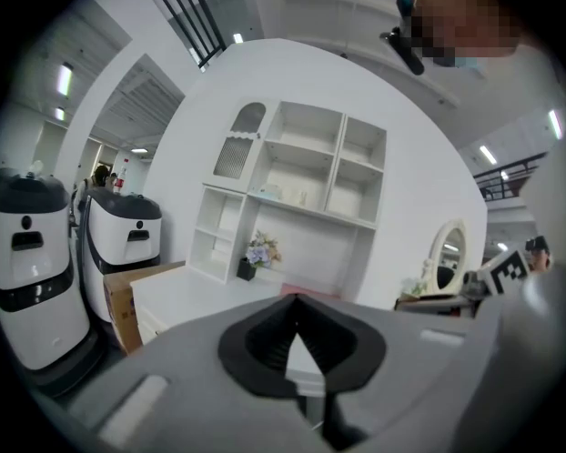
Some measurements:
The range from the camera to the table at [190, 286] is 567 millimeters.
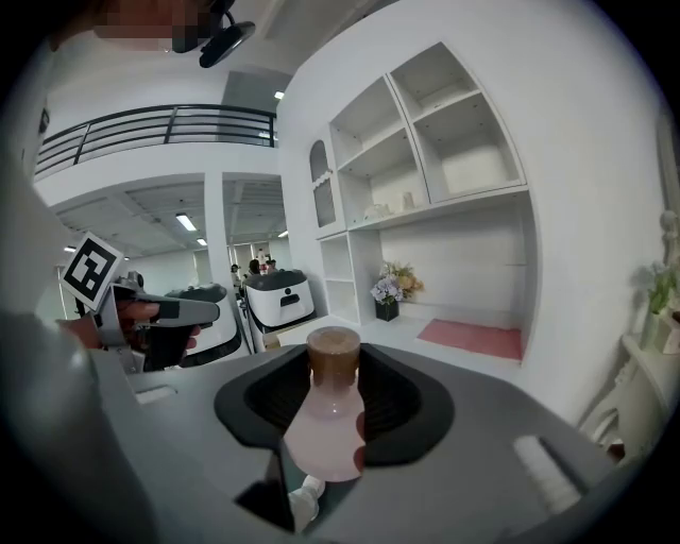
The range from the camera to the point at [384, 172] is 795 millimeters.
